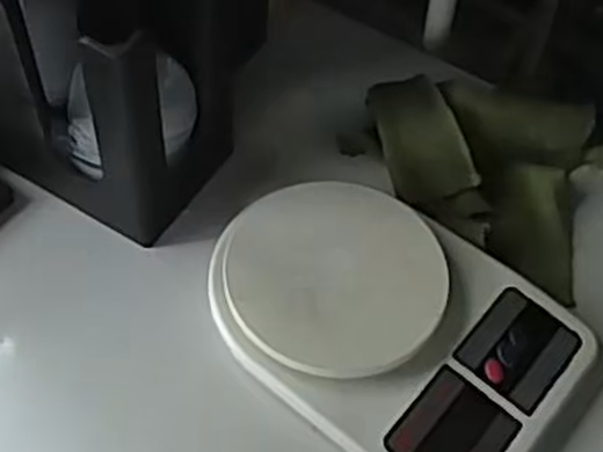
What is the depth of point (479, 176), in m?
0.59
